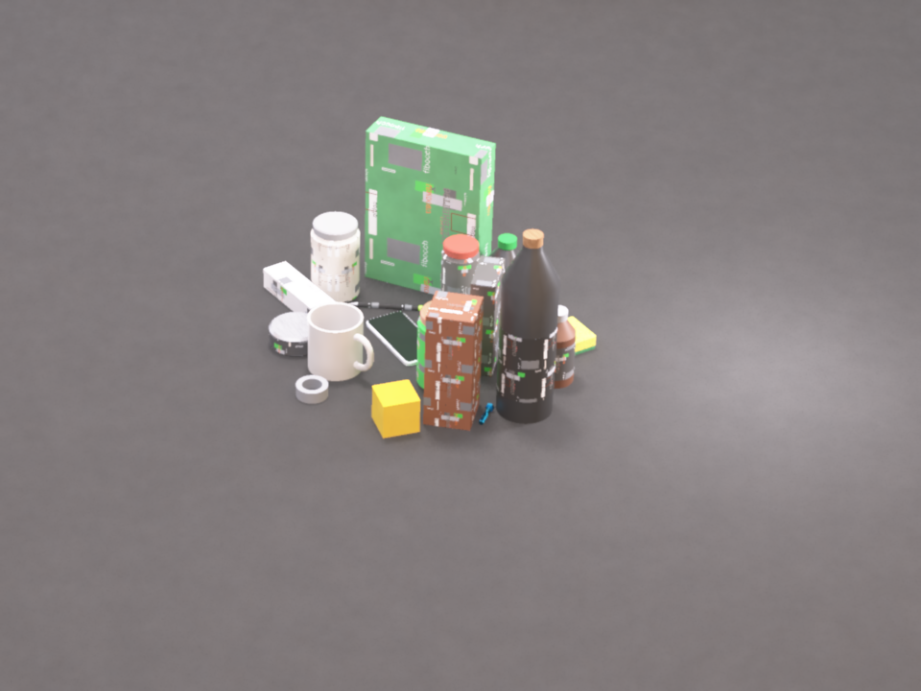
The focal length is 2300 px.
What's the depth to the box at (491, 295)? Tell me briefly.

Approximately 12 ft.

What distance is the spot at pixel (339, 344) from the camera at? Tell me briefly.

Approximately 12 ft.

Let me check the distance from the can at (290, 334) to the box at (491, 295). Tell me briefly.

Around 1 ft, point to point.

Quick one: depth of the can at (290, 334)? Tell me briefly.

Depth: 12 ft.

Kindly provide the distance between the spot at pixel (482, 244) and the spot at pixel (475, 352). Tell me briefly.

1 ft or so.

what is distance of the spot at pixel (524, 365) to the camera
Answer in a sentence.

It's 11 ft away.

